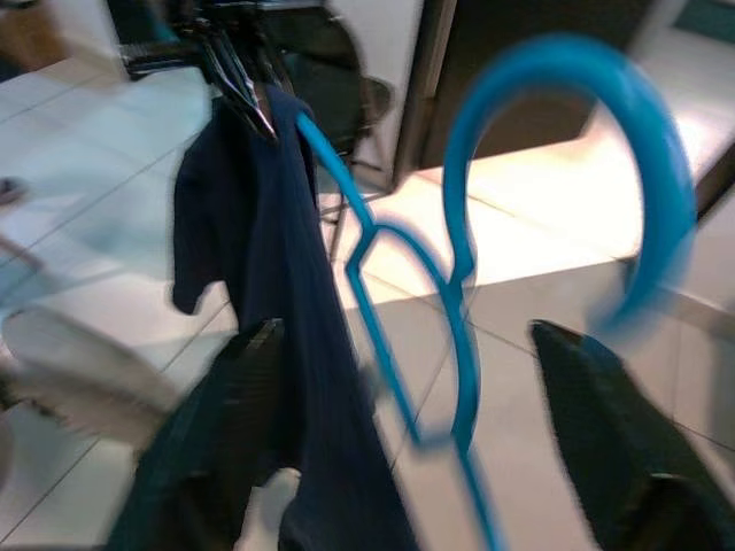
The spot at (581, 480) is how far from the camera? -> The camera is 8.3 centimetres from the spot at (581, 480).
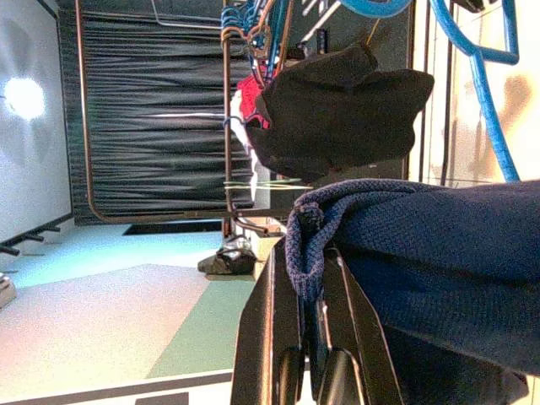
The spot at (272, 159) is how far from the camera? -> The camera is 100.6 centimetres from the spot at (272, 159).
